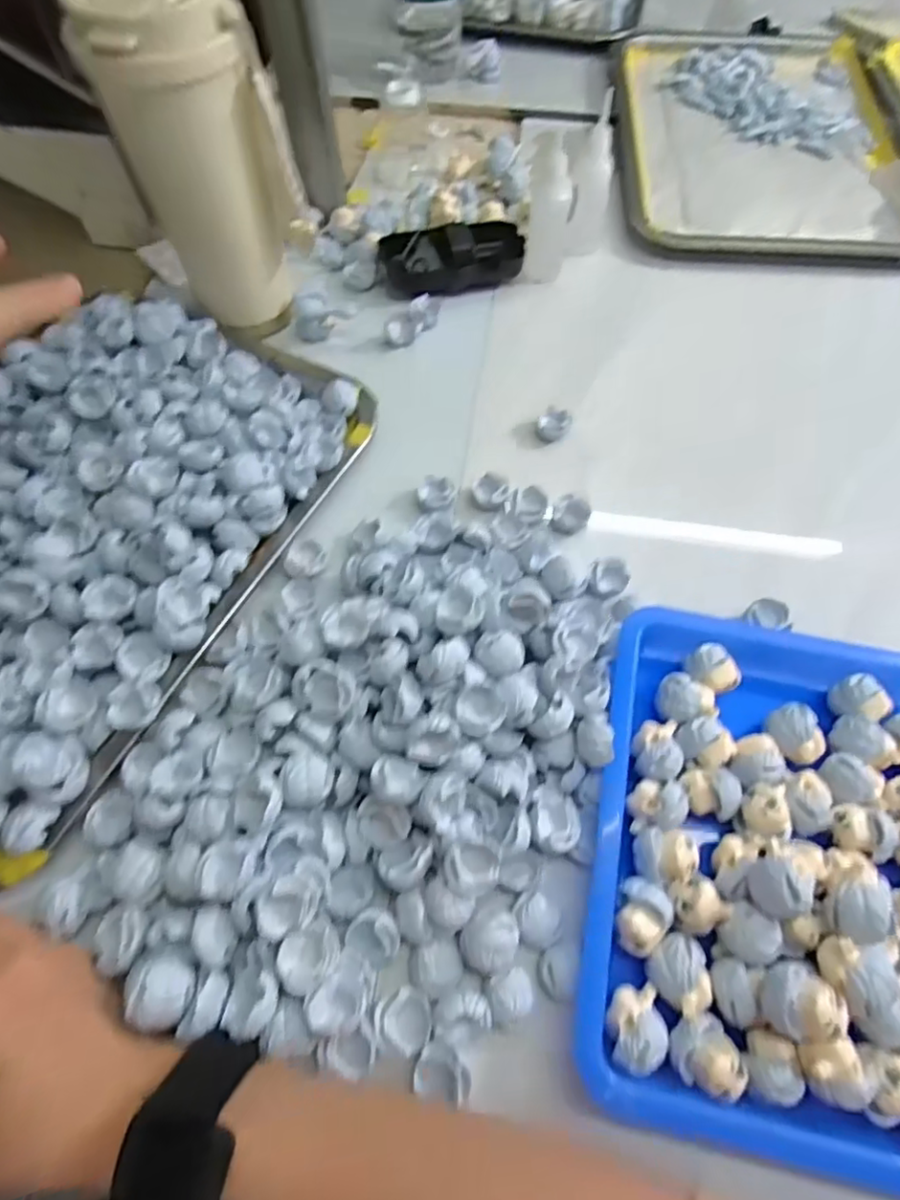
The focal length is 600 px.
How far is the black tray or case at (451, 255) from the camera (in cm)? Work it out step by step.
Endpoints: (382, 272), (525, 246)
Real size ≈ 11.2 cm
Size in the image = sqrt((525 - 382)^2 + (272 - 246)^2) = 145 px
Depth = focal length * real size / size in the image = 600 * 11.2 / 145 = 46.3 cm
